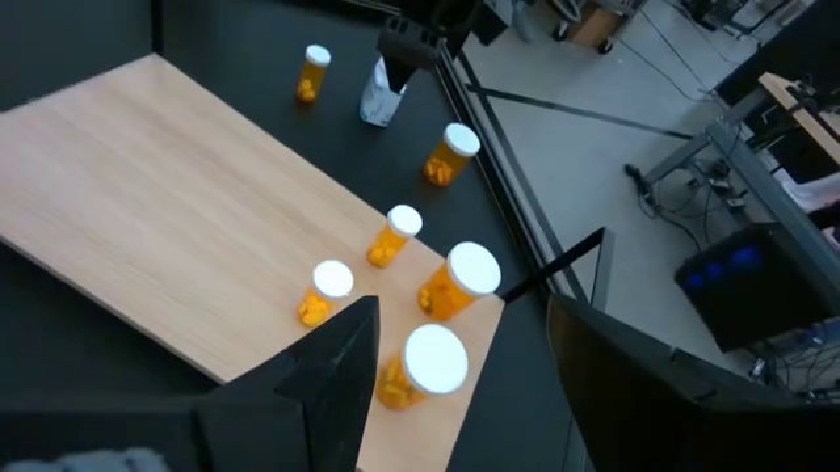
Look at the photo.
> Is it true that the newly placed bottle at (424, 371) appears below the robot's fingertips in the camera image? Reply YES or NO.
YES.
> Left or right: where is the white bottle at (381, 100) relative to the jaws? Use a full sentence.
With the gripper as reference, the white bottle at (381, 100) sits to the left.
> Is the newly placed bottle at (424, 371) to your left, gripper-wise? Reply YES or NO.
YES
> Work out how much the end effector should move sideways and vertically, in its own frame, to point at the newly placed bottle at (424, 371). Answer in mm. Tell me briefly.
Move the gripper 10mm to the left and 113mm down.
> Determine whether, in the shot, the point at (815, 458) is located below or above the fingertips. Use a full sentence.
The point at (815, 458) appears below the fingertips in the shot.
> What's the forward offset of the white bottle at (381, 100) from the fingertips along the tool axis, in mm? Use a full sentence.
Along where the gripper points, the separation between its tips and the white bottle at (381, 100) is 436mm.
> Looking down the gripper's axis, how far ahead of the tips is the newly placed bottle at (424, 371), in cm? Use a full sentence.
The forward distance from the fingertips along the gripper's axis to the newly placed bottle at (424, 371) is 12.0cm.
